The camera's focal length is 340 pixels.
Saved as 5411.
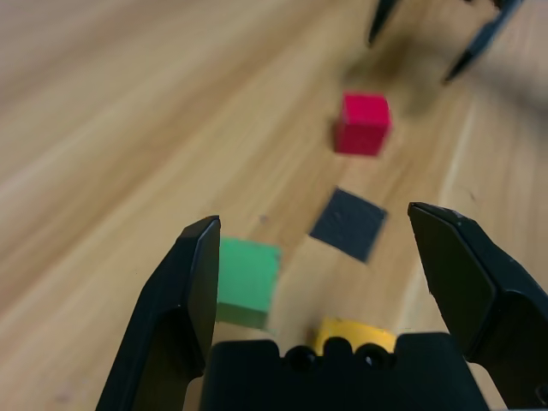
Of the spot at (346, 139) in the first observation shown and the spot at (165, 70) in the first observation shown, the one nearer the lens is the spot at (346, 139) in the first observation shown.
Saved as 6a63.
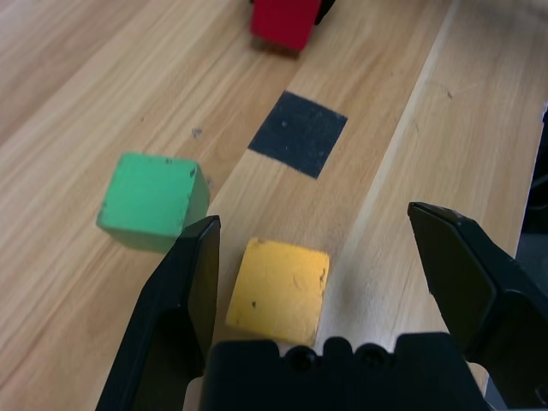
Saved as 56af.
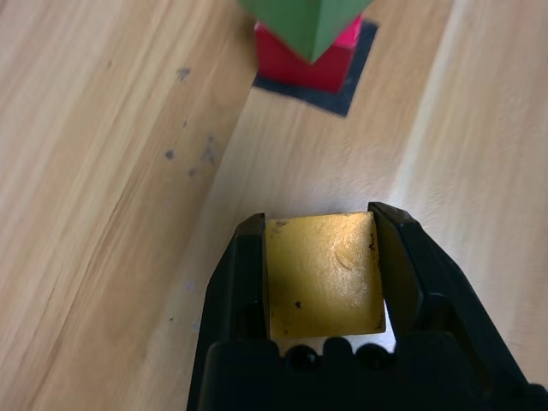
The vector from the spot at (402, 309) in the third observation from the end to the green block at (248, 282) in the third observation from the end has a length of 11.0cm.
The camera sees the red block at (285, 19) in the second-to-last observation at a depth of 21.1cm.
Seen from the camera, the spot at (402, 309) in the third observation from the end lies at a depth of 22.8cm.
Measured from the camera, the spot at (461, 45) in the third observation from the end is 42.6cm away.
